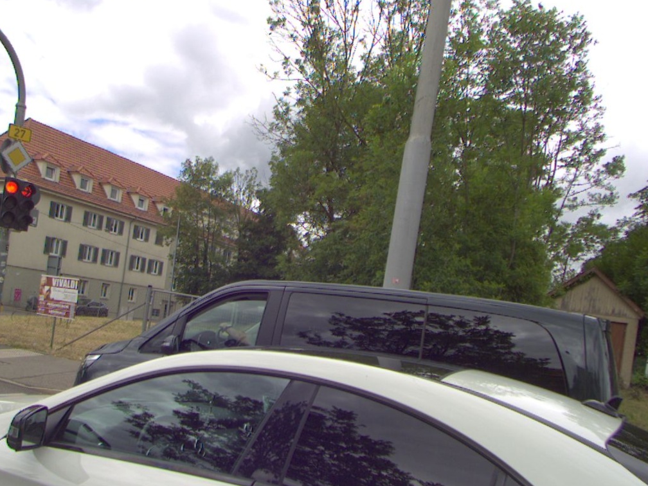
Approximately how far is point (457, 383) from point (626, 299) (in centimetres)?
2252

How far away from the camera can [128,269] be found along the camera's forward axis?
194 feet

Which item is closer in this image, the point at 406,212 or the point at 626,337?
the point at 406,212

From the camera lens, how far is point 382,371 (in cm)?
202

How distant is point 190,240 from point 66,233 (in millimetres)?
15583

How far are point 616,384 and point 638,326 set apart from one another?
20.2 meters

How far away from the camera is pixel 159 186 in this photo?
67.7m

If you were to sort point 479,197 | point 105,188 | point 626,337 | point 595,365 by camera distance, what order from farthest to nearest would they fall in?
point 105,188 > point 626,337 > point 479,197 > point 595,365

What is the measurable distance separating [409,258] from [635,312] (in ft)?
51.5

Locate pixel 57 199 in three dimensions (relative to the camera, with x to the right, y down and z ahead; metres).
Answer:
(-21.91, -3.52, 50.44)

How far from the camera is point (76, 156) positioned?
184ft

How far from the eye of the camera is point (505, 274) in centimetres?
1228

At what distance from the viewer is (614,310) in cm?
2270

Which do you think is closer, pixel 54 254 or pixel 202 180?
pixel 202 180

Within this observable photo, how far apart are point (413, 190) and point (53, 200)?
46.6 meters

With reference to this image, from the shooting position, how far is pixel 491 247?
12.8m

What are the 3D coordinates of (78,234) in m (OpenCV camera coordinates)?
(-21.16, -0.77, 52.85)

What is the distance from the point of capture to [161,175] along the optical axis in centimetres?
6941

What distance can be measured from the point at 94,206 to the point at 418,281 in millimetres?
47799

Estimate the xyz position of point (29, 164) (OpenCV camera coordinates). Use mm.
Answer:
(-5316, -1376, 11052)

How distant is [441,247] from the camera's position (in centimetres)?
1269

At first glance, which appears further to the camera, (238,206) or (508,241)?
(238,206)

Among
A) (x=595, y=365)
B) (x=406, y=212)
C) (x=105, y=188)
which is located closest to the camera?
(x=595, y=365)
